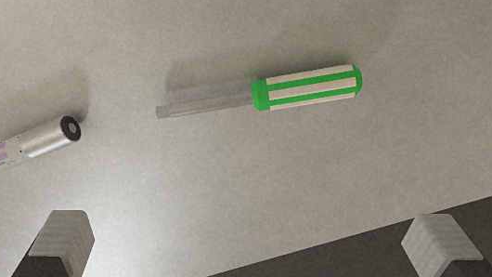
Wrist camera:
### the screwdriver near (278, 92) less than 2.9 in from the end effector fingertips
No

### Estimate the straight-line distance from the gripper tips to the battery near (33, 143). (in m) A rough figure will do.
Estimated at 0.19 m.

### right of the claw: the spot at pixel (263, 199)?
Yes

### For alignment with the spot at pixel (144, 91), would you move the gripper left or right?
Left, as far as I can tell.

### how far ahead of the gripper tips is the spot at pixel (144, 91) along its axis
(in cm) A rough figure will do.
Roughly 13 cm.

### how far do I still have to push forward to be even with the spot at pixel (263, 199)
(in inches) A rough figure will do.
5 in along the approach axis.

